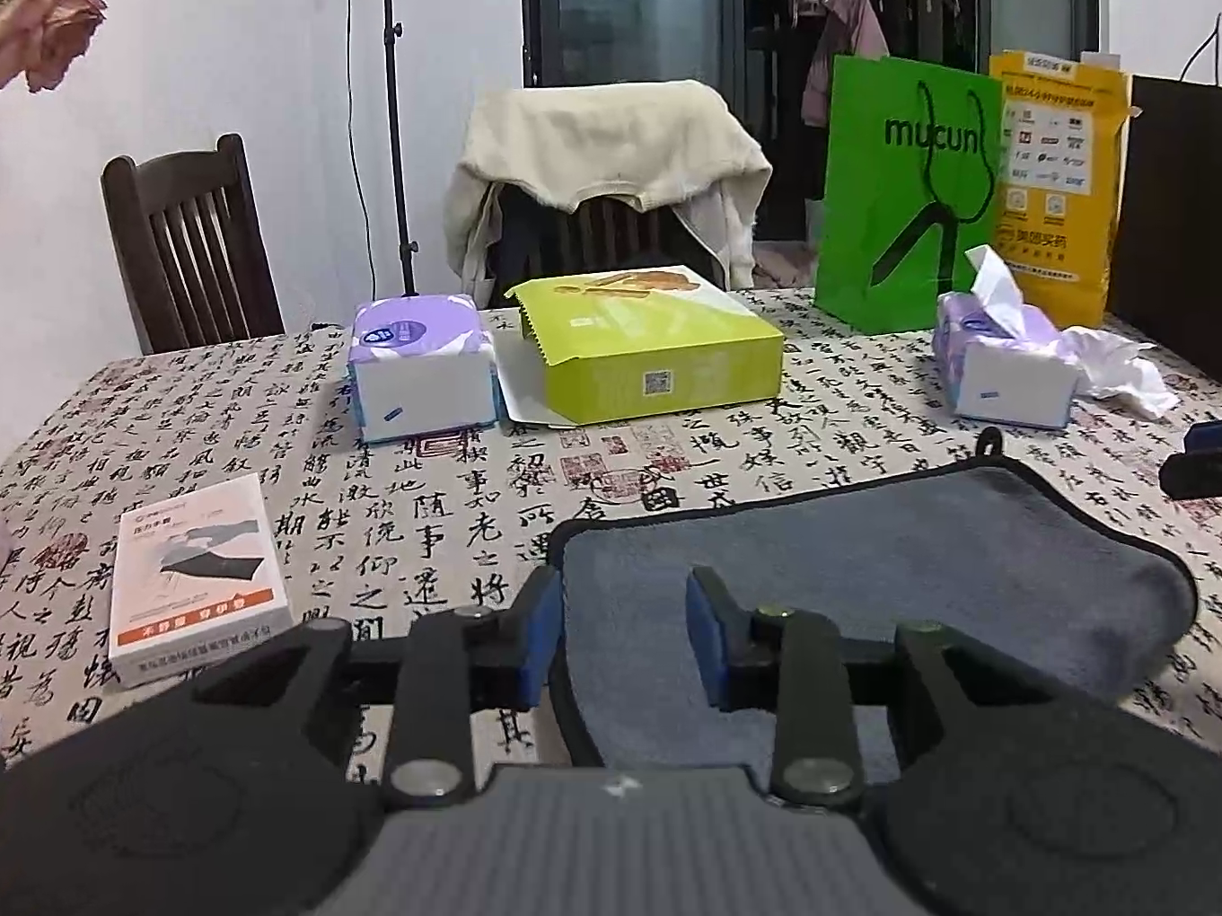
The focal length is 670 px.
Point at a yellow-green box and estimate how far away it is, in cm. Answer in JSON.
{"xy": [636, 343], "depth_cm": 46.2}
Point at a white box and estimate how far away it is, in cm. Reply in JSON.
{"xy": [197, 590], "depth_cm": 27.0}
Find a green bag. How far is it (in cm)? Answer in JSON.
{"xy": [915, 136], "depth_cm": 55.5}
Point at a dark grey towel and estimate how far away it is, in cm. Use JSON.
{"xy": [980, 550], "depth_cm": 30.9}
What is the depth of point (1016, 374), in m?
0.435
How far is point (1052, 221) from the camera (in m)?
0.611
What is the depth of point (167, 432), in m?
0.462
